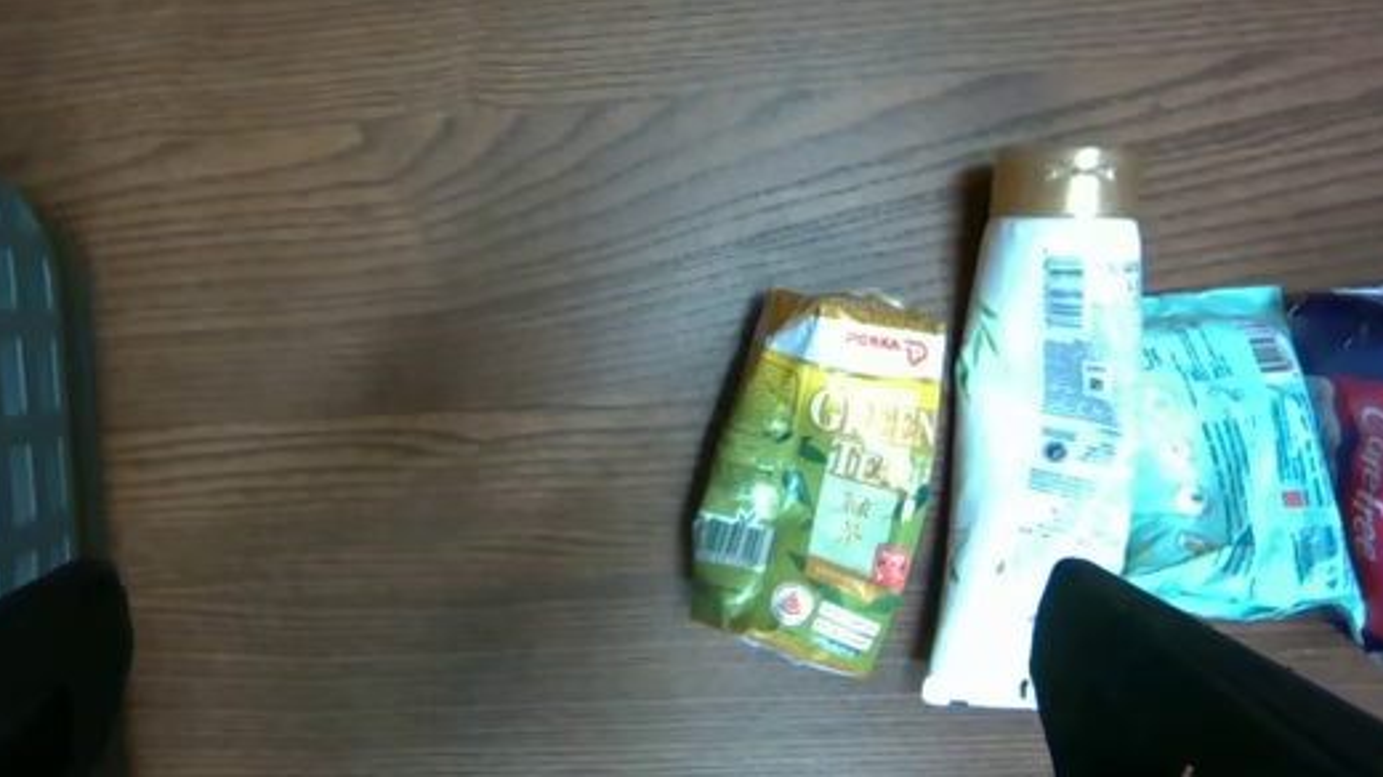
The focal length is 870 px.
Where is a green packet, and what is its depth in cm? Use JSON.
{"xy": [825, 517], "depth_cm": 31.3}
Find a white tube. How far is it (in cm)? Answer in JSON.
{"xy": [1046, 459], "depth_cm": 30.9}
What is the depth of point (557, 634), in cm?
35.0
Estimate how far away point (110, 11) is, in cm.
37.5
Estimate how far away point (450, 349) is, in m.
0.358
